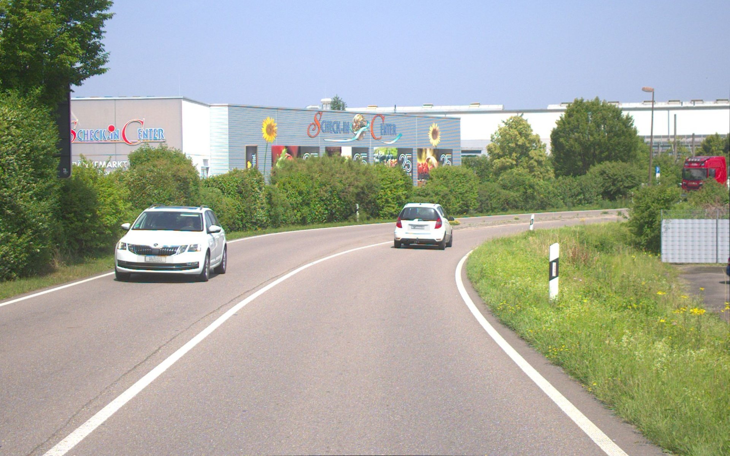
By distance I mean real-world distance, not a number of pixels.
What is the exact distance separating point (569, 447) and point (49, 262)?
1808 centimetres

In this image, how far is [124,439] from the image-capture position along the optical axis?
28.1 ft

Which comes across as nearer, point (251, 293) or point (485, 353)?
point (485, 353)

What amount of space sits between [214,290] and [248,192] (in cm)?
3059

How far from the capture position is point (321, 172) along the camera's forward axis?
64359 mm

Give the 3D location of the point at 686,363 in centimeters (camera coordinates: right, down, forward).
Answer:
(284, 122, 1142)

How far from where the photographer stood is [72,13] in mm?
25801

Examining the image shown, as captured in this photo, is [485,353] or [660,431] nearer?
[660,431]

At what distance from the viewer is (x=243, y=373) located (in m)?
11.9

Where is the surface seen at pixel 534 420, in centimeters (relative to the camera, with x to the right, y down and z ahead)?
(124, 141, 940)

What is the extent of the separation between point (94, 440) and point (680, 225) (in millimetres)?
54371

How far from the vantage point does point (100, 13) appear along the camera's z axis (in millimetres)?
26017

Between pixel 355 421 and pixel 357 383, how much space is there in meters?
1.97

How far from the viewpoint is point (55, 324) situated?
16.6 metres

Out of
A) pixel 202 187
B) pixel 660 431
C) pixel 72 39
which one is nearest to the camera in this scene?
pixel 660 431

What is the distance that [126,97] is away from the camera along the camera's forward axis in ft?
238

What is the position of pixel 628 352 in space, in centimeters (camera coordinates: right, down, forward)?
(250, 120, 1224)

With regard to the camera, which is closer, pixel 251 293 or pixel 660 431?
pixel 660 431

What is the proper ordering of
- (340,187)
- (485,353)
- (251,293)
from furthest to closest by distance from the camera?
1. (340,187)
2. (251,293)
3. (485,353)

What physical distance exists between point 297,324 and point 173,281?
8.42 m

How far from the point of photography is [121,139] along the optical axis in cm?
7273

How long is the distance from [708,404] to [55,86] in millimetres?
19801

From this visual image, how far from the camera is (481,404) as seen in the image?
10230mm
